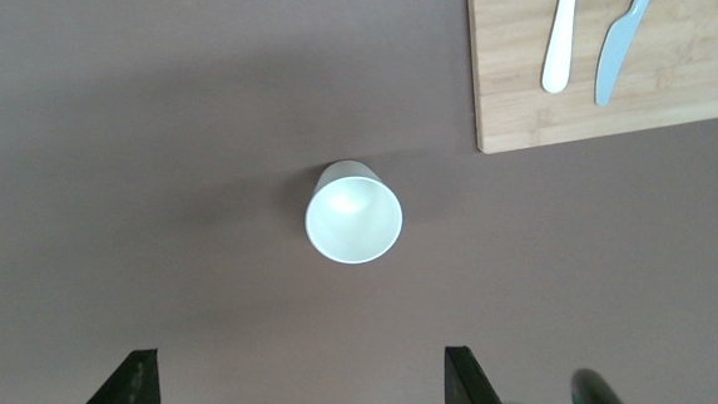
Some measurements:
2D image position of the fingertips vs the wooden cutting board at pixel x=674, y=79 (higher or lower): lower
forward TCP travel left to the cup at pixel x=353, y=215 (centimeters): 30.4
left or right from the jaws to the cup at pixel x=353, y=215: right
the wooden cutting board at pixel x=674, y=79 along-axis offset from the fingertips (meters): 0.280
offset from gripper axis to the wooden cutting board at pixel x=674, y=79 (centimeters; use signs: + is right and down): 32.0, -11.7
